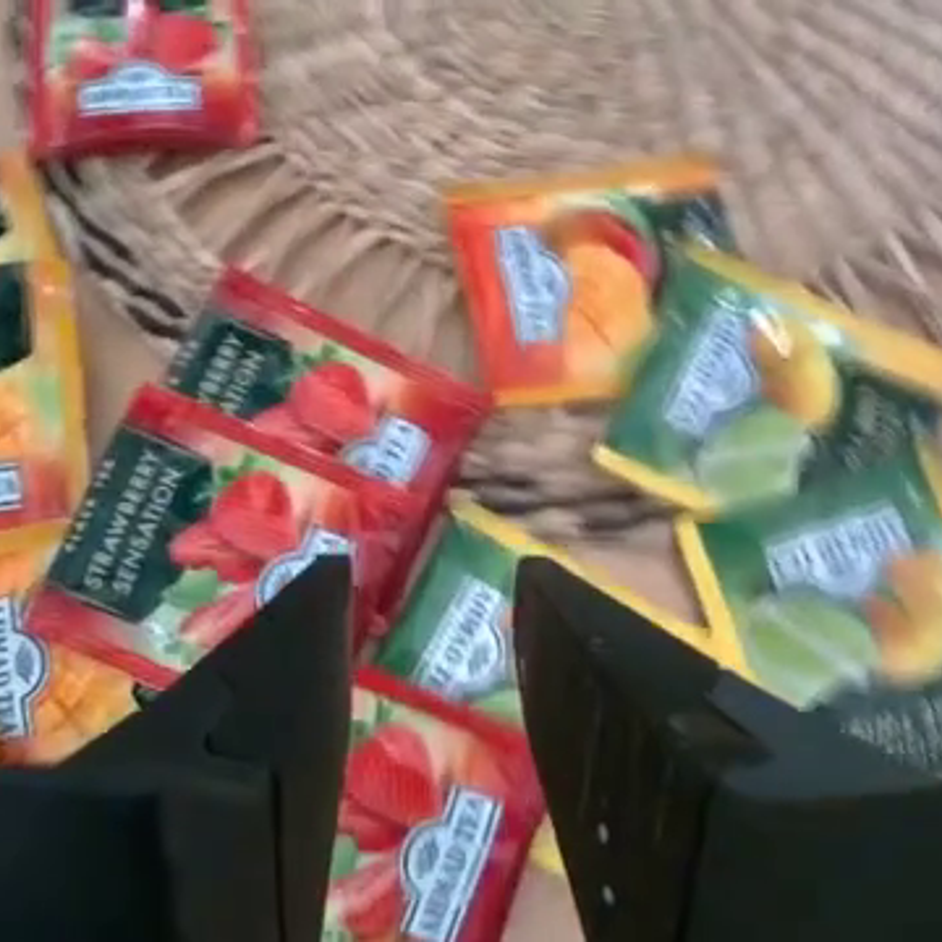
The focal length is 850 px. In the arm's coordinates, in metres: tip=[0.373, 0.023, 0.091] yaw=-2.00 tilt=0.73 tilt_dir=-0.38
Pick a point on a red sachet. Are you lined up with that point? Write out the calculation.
Red sachet: at (422, 812)
Going straight down, the gripper lands at: (417, 695)
Gap right in the image ≈ 0.000 m
Gap up in the image ≈ -0.025 m
Image right, in the arm's axes = (cos(yaw), sin(yaw)) = (cos(-2.00), sin(-2.00)) = (-0.416, -0.909)
Image up, in the arm's axes = (-sin(yaw), cos(yaw)) = (0.909, -0.416)
Move = gap right × image right + gap up × image up = 0.000 × (-0.416, -0.909) + (-0.025) × (0.909, -0.416) = (-0.023, 0.010) m
Goal = tip + move = (0.373, 0.023) + (-0.023, 0.010) = (0.350, 0.033) m
Length of the move = √((-0.023)² + 0.010²) = 0.025 m
Lined up (within 0.02 m)? 0.025 ≥ 0.02, so no
